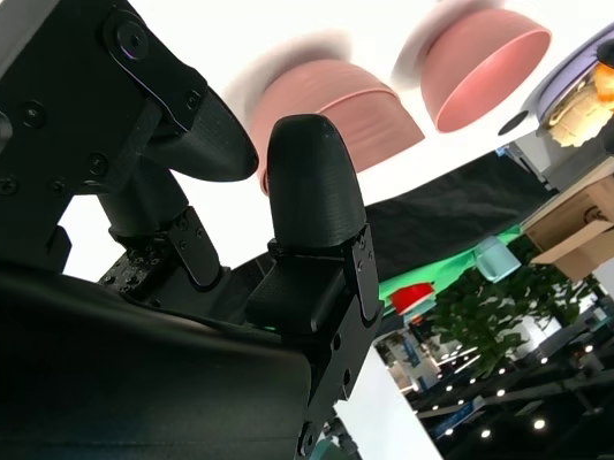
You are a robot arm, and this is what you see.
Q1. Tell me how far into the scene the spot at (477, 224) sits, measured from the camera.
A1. 0.996m

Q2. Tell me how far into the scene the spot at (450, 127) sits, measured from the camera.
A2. 0.430m

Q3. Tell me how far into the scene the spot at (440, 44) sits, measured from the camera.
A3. 0.379m

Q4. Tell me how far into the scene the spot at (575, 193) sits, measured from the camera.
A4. 1.928m

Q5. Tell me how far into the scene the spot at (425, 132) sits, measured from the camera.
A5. 0.563m

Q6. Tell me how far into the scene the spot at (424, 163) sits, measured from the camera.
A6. 0.667m

